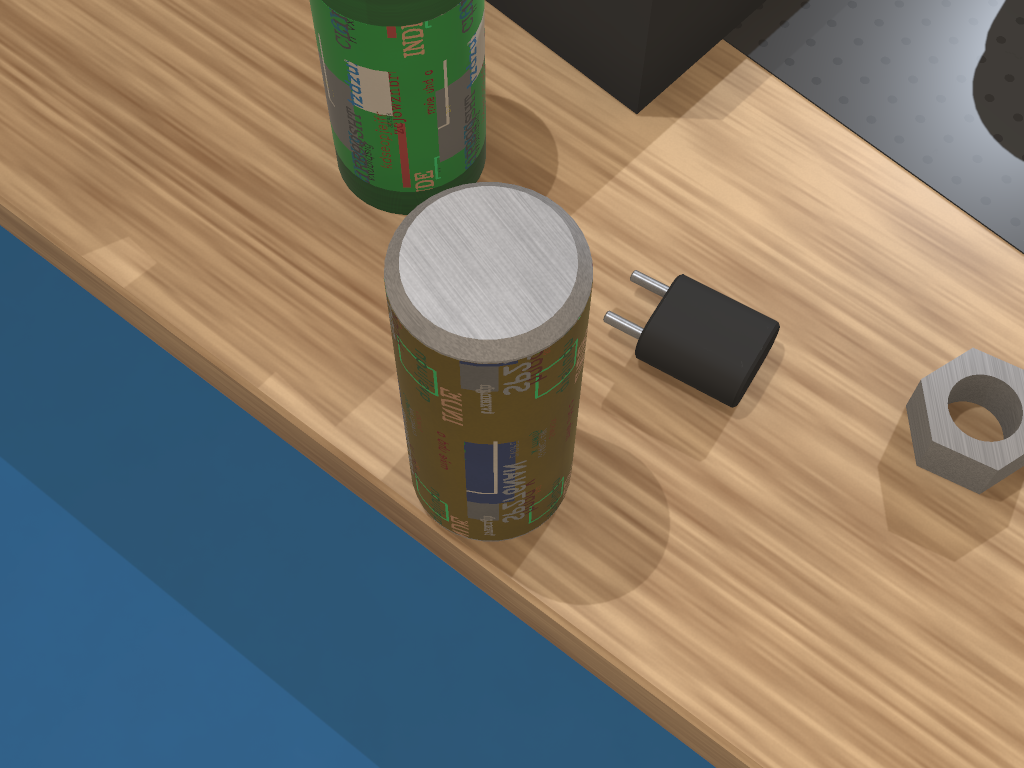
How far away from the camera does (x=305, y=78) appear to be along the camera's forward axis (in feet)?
1.830

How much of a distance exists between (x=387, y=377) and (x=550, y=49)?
153 mm

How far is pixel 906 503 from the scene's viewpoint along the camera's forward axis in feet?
1.580

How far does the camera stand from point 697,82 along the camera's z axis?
55.8 cm

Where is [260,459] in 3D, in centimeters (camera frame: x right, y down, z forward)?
(-21.3, 6.4, 123.8)

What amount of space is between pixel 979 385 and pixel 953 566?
0.062 meters

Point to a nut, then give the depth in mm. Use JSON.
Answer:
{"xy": [953, 444], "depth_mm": 469}

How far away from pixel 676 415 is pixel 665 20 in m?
0.140

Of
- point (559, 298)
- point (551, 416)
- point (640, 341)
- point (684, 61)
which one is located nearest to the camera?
point (559, 298)

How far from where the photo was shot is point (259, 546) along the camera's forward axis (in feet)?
3.946

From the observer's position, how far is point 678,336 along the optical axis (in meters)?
0.486

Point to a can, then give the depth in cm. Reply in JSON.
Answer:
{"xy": [489, 353], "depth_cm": 35.7}

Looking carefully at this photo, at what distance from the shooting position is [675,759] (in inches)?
44.40

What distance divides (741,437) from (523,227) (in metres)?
0.154

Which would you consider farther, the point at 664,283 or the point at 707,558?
the point at 664,283

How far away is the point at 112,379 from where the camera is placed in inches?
50.02

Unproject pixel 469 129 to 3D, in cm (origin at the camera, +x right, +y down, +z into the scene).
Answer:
(-1.5, -8.8, 50.3)

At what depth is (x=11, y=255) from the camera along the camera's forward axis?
132.6cm

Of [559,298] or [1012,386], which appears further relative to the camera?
[1012,386]
